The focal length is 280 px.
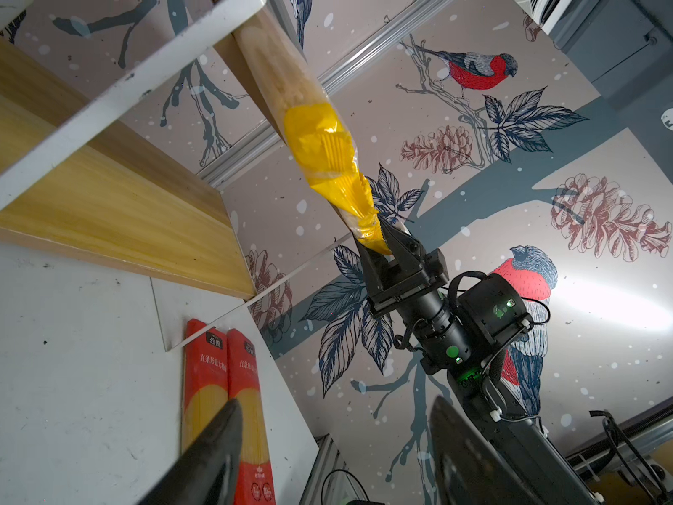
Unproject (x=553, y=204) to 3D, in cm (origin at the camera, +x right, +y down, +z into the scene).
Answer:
(49.2, -10.2, 64.2)

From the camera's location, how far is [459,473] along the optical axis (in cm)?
7.4

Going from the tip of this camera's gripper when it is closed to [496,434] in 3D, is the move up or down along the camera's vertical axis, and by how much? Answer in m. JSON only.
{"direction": "down", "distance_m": 0.149}

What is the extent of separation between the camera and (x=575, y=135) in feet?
2.082

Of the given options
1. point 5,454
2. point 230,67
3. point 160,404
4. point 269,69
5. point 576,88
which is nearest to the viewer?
point 269,69

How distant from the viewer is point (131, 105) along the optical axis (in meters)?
0.145

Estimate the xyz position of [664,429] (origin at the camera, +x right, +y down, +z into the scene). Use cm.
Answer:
(66.1, 33.3, 58.0)

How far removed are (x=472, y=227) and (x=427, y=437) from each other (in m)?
0.480

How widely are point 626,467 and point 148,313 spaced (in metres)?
0.940

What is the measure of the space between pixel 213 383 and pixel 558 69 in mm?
935

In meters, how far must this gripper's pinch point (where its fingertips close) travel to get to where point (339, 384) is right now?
0.690

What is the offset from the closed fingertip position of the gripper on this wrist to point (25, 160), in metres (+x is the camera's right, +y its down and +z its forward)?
(-0.157, -0.093, 0.047)

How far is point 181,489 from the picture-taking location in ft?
0.202

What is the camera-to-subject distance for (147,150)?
355 millimetres

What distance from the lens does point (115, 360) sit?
353mm

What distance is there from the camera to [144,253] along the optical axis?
0.262 metres

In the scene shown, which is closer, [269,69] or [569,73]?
[269,69]

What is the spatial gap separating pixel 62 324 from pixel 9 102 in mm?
222

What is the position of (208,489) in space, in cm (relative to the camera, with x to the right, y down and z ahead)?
(-3.2, 5.6, 7.2)

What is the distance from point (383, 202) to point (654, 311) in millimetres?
614

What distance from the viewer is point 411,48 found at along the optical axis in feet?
2.394

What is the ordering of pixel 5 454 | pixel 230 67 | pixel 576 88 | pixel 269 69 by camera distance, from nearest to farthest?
pixel 269 69, pixel 230 67, pixel 5 454, pixel 576 88

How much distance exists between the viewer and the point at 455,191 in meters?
0.684

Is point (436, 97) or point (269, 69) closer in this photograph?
point (269, 69)

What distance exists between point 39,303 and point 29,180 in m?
0.245

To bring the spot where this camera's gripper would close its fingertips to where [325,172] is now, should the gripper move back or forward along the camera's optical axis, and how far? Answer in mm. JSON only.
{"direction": "forward", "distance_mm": 46}

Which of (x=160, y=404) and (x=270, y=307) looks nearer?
(x=160, y=404)
